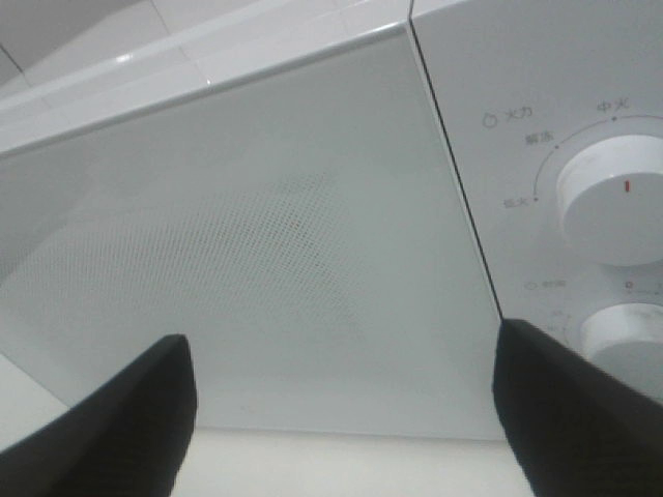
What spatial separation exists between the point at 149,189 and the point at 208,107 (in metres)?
0.05

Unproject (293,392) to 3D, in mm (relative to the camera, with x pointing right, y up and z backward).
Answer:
(-22, -91, -291)

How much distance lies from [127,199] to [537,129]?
0.16 m

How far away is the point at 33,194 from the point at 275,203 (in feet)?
0.38

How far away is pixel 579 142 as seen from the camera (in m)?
0.15

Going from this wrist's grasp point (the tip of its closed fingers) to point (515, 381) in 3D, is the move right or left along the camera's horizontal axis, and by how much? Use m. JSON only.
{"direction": "right", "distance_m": 0.035}

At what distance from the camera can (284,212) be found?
0.20 metres

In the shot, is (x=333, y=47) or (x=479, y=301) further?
(x=479, y=301)

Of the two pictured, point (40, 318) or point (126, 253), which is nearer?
point (126, 253)

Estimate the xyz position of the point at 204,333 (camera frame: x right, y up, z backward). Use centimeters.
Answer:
(-6.7, -5.5, -27.2)

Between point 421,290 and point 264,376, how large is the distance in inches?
4.73

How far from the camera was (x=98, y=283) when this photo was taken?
269 mm

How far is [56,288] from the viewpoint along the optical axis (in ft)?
0.93

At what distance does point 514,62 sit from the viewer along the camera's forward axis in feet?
0.47

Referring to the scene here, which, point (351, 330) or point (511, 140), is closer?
point (511, 140)

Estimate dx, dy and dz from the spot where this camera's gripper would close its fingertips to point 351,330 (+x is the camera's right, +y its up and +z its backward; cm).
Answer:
(0.9, -1.6, -11.9)

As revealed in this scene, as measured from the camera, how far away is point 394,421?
0.29 meters

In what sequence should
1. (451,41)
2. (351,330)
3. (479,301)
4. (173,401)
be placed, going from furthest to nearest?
(351,330), (479,301), (451,41), (173,401)

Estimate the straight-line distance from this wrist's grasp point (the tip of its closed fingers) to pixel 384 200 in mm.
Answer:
80

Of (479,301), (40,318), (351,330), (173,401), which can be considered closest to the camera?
(173,401)

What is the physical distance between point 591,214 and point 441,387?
132 millimetres

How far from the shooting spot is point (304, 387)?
0.930ft

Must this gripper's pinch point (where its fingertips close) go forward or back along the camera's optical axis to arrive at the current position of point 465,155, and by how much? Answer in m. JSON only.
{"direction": "forward", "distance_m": 0.046}

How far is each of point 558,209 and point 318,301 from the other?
0.365ft

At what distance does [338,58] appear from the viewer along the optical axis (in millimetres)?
156

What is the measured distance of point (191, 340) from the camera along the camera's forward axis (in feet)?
0.93

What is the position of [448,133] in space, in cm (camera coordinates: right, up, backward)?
(3.6, 3.0, -16.3)
